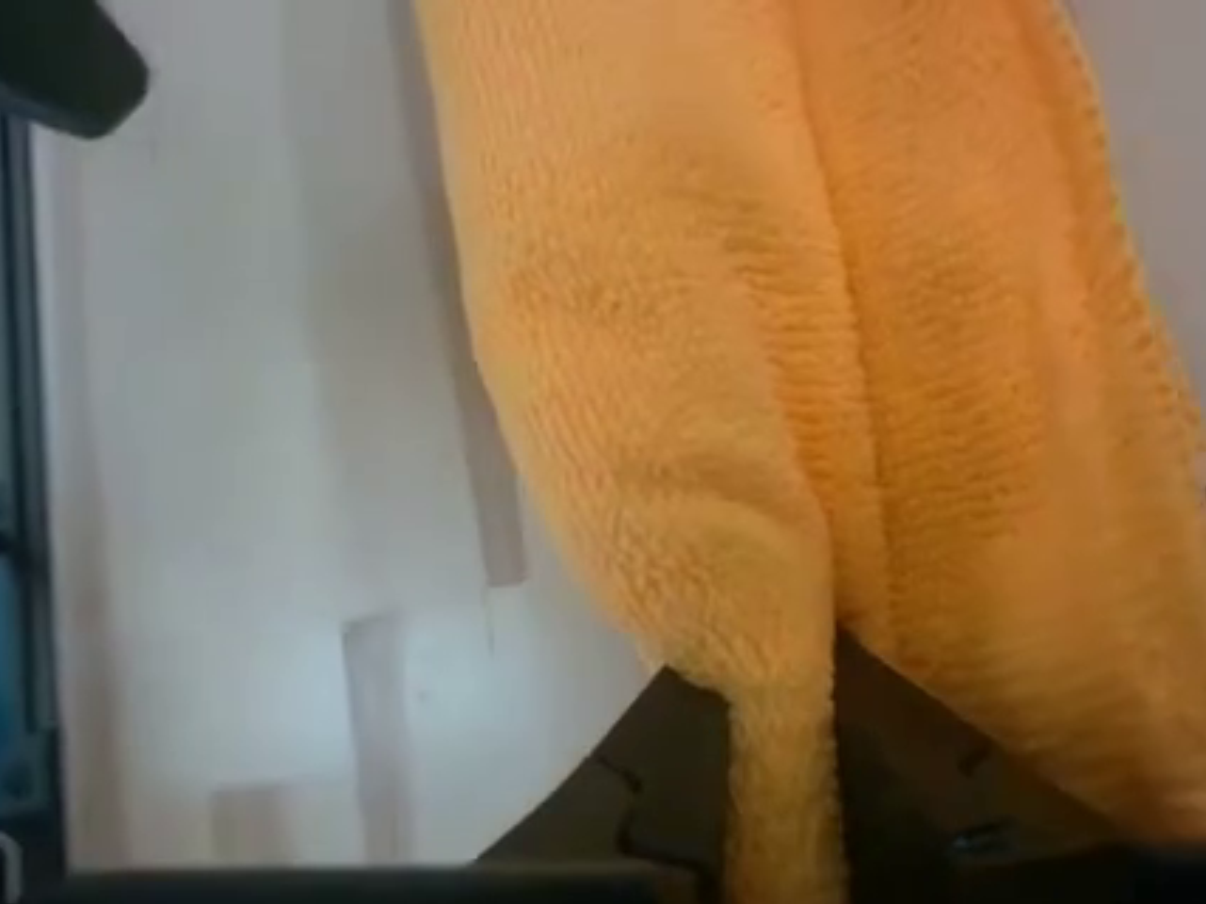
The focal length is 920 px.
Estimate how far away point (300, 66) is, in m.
0.13
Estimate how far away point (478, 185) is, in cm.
10.1
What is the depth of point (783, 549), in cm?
8.9
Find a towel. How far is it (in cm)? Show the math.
Location: (837, 379)
Edge pixels: (557, 533), (1156, 321)
Apparent size = sqrt((1156 - 557)**2 + (533 - 321)**2) = 635 px
Actual size ~ 6.6 cm
Depth = focal length * actual size / apparent size = 920 * 6.6 / 635 = 9.6 cm
